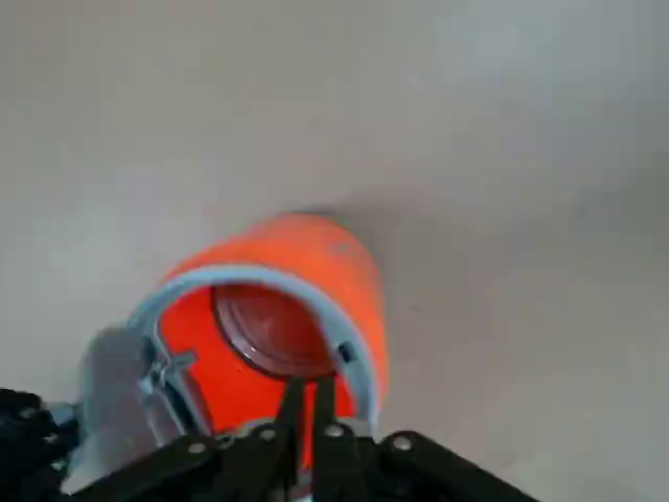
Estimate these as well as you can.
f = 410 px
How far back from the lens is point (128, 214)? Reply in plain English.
Its depth is about 44.5 cm.
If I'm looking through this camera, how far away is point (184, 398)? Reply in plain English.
Depth: 21.4 cm.
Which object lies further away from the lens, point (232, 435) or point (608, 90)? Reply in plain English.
Point (608, 90) lies farther out.
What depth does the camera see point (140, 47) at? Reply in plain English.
Its depth is about 40.5 cm.
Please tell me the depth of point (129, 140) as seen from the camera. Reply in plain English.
42.8 cm, roughly.
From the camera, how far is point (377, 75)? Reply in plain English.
Estimated at 39.5 cm.
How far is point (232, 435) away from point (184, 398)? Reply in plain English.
Around 11.4 cm.
